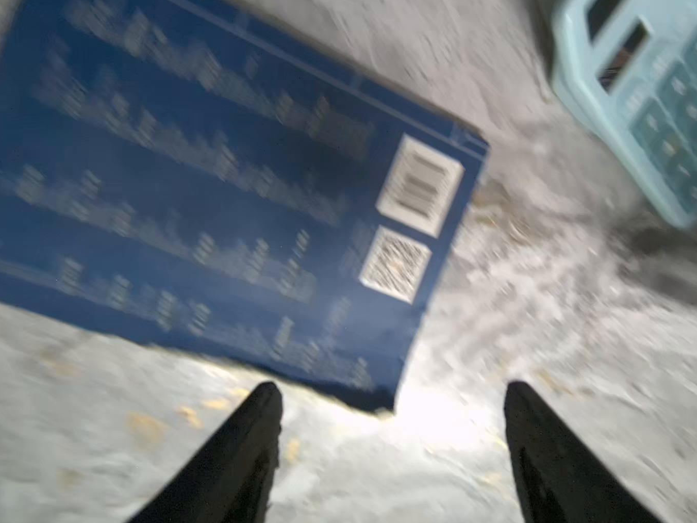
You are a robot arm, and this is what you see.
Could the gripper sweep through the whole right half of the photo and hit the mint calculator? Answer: yes
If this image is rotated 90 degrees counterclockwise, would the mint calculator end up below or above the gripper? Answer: above
